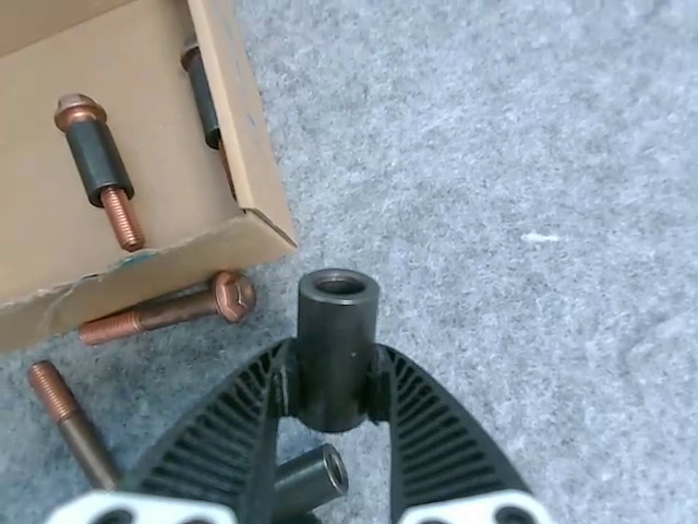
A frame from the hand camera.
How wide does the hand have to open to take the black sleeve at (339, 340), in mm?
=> around 18 mm
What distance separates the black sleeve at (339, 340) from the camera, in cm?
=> around 11.3 cm
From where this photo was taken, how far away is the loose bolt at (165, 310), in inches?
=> around 7.7 in
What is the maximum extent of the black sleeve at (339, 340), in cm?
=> around 4.0 cm
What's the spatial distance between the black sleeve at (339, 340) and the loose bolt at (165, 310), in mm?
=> around 110 mm
